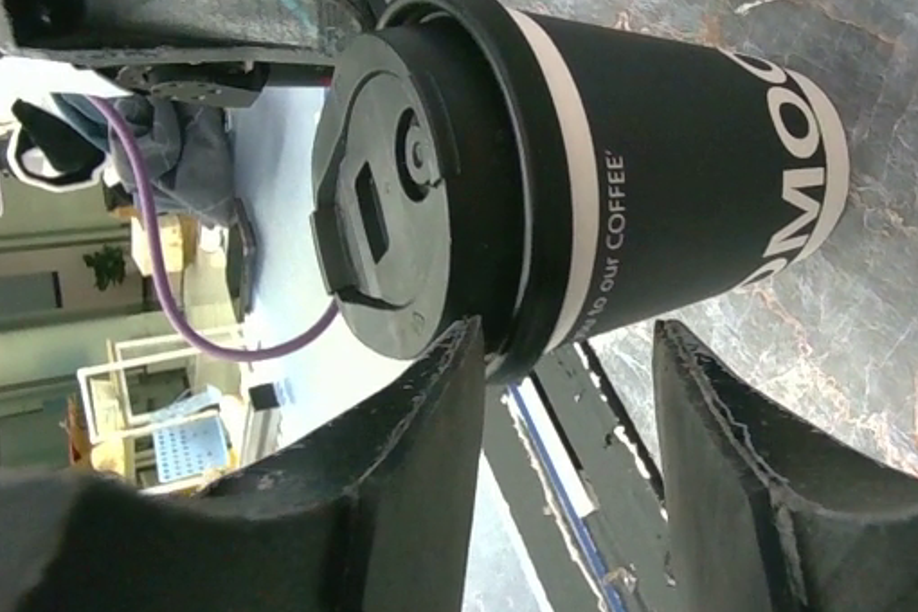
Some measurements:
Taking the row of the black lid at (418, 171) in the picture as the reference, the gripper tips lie below it.
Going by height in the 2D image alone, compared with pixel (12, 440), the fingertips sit higher.
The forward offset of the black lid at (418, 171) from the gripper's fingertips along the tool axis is 2.6 centimetres.
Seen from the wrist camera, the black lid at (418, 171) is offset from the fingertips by 2.9 centimetres left.
